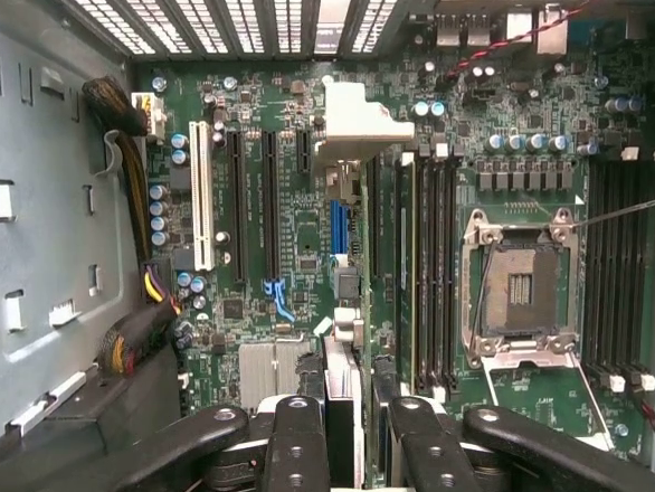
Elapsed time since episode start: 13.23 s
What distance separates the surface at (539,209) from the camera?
I'd say 280 mm.
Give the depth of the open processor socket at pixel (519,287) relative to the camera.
Its depth is about 283 mm.
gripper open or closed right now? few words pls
Partly open, fingers apart
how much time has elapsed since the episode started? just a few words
13.23 s
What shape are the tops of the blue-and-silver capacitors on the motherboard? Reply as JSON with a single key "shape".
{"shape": "round"}
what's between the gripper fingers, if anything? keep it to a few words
An upright board, seen edge-on
